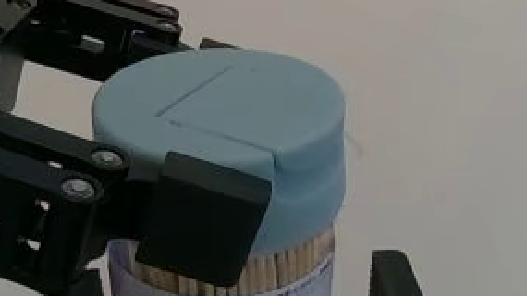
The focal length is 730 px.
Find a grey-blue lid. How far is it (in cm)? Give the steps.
Position in the image: (257, 113)
Edge pixels: (146, 60), (341, 199)
Span in the image = √((341 − 146)² + (199 − 60)²) = 239 px
Actual span ≈ 4.4 cm
Depth = focal length × actual span ÷ span in the image = 730 × 4.4 ÷ 239 = 13.4 cm
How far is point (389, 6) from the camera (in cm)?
50.2
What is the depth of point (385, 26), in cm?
50.1
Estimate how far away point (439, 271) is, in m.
0.45
